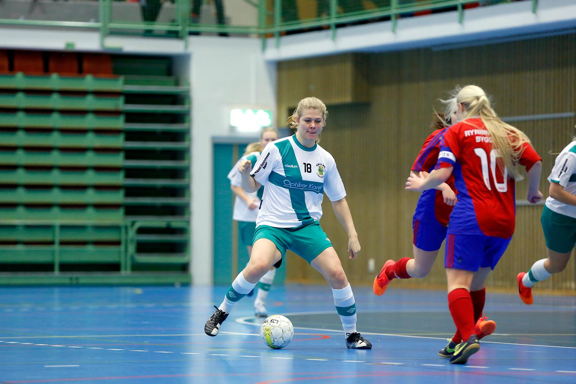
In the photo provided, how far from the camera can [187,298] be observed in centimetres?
2608

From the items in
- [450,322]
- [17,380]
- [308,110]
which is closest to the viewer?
[17,380]

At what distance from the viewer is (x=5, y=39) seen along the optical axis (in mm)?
33122

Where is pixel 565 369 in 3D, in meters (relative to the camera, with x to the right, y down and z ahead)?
(1.75, 1.12, 10.40)

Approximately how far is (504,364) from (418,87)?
22.0 metres

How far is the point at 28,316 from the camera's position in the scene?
19.4 metres

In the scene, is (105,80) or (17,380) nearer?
(17,380)

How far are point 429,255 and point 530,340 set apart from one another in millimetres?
1597

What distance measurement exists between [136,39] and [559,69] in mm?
9967

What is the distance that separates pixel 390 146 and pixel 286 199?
66.7ft

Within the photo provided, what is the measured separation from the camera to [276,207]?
43.5ft

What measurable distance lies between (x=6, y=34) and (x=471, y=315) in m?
23.5

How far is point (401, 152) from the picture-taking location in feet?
108

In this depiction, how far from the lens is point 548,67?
28.7m

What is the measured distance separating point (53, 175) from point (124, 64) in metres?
3.27

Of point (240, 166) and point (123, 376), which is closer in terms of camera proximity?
point (123, 376)

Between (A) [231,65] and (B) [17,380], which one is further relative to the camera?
(A) [231,65]

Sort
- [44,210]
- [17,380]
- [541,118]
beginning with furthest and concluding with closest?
[44,210] > [541,118] > [17,380]

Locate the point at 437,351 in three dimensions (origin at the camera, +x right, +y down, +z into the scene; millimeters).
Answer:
(1138, 1216, 12563)

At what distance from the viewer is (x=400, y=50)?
33.2m

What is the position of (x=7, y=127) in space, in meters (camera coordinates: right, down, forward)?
(-5.74, -1.33, 33.84)

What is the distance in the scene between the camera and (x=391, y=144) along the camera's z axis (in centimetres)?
3344

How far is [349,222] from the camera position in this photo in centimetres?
1328
